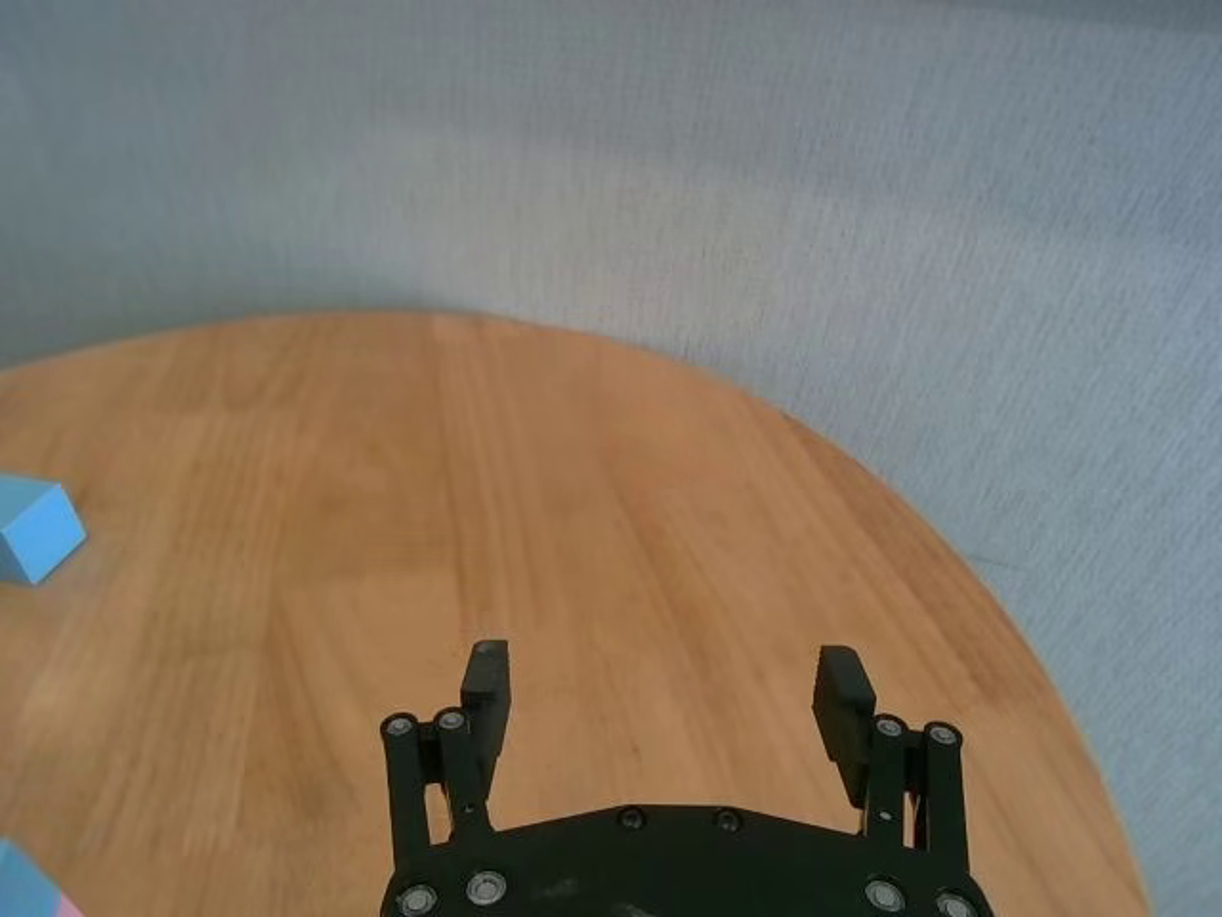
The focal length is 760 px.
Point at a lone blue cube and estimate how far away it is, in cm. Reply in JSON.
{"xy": [35, 530], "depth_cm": 29.8}
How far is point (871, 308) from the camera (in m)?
0.44
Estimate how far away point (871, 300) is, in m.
0.44
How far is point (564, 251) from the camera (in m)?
0.47
